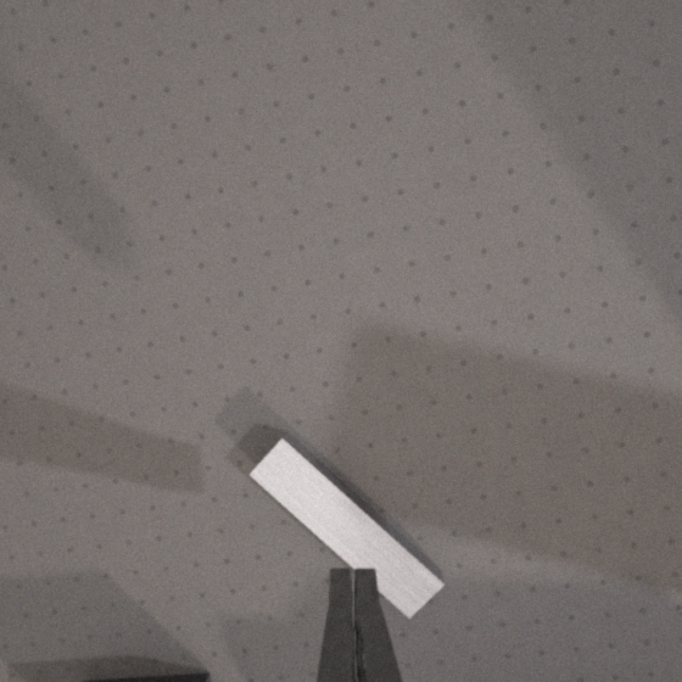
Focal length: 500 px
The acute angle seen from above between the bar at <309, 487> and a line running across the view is 42 degrees.
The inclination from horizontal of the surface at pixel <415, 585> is 0 degrees.
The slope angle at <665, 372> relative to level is 0 degrees.
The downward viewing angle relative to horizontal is 82 degrees.
